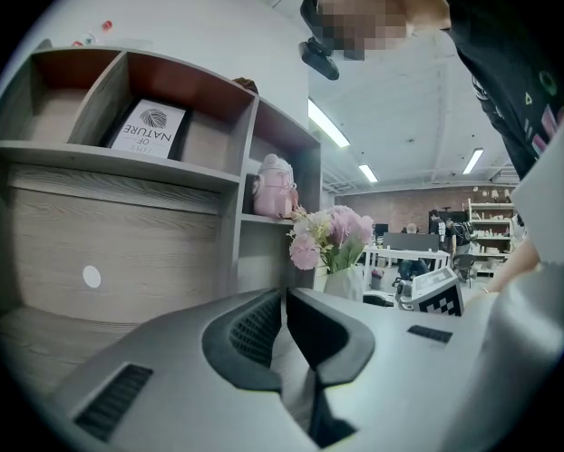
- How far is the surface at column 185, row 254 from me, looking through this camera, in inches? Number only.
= 11.8
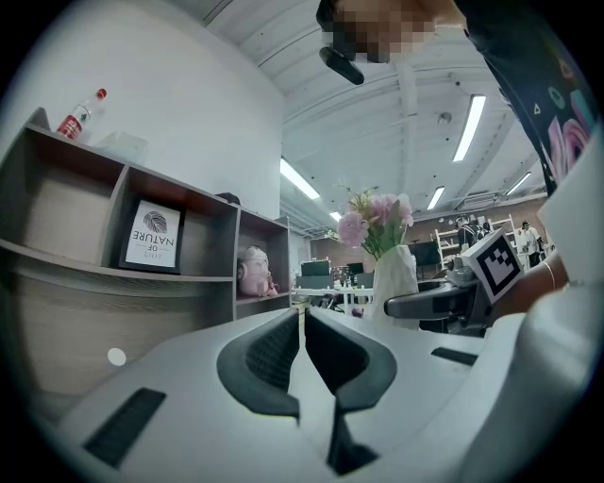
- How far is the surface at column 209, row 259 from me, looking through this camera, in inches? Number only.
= 16.8
